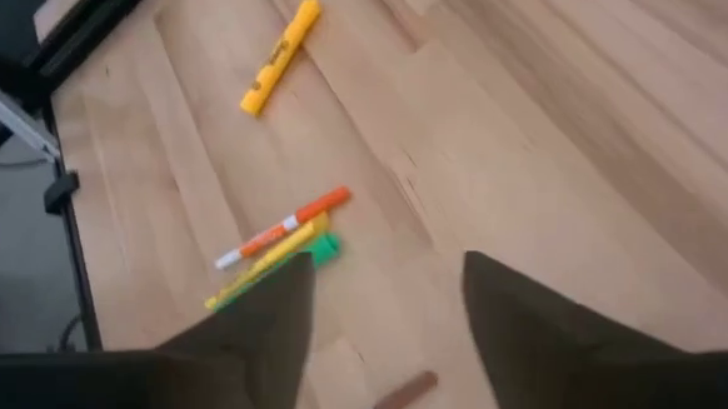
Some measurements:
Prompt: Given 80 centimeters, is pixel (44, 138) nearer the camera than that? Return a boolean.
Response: True

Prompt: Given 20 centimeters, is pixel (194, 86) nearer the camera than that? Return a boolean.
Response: False

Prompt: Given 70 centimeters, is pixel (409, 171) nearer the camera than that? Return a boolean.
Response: True

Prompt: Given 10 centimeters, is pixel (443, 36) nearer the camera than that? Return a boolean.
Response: False

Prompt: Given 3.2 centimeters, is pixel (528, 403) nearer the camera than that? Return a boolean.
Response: False

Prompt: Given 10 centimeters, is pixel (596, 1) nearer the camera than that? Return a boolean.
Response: False

